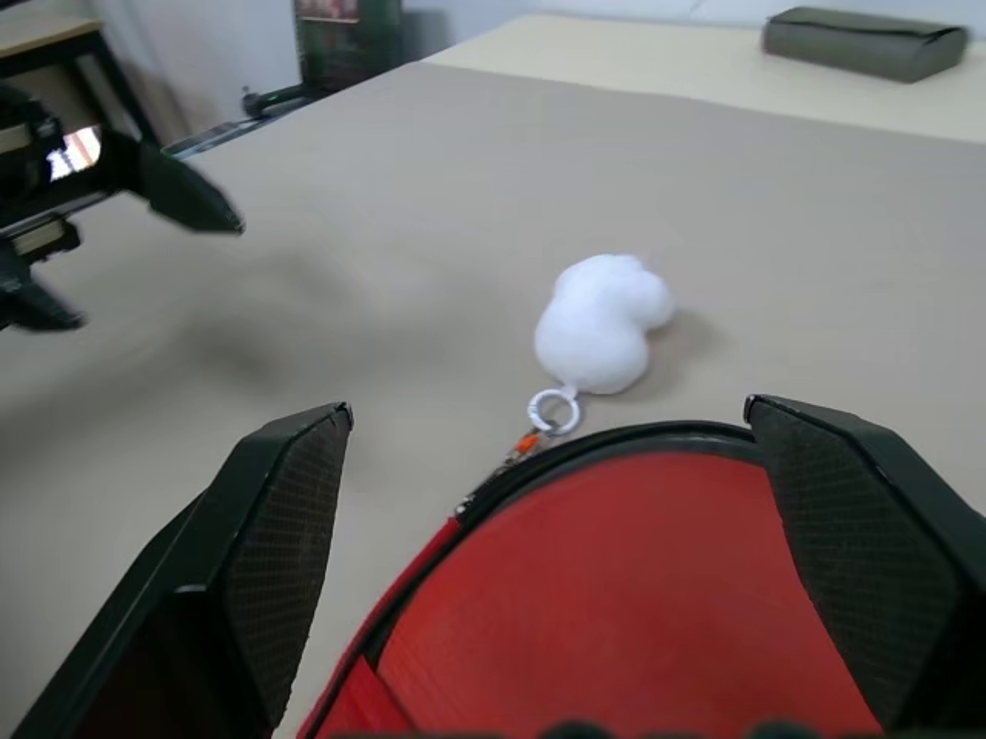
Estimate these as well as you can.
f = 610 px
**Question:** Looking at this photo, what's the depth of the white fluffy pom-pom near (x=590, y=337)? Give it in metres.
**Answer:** 0.248 metres

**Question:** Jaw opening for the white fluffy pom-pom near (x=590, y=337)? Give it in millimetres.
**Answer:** 43 millimetres

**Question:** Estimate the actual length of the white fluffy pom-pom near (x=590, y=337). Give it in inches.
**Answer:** 2.5 inches

